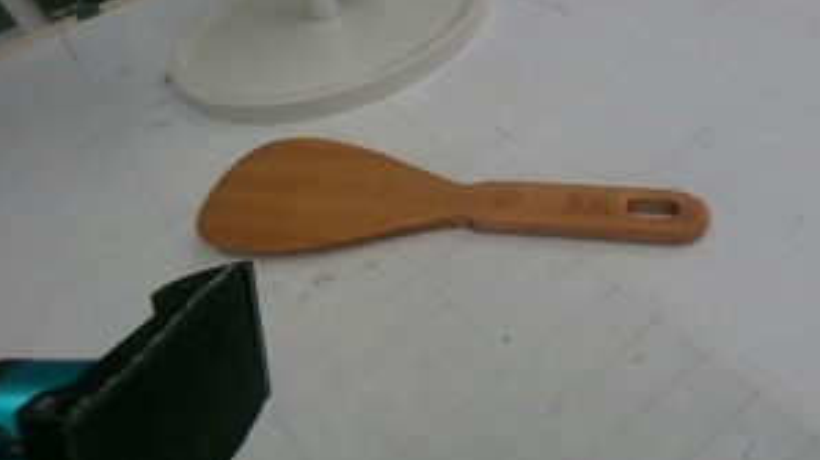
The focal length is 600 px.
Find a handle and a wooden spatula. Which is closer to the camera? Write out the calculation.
Handle: at (584, 210), depth ≈ 23.3 cm
Wooden spatula: at (315, 194), depth ≈ 27.1 cm
Compare the depths: 23.3 < 27.1
Answer: handle
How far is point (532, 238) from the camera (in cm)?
23.9
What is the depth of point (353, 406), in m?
0.201
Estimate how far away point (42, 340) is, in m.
0.248
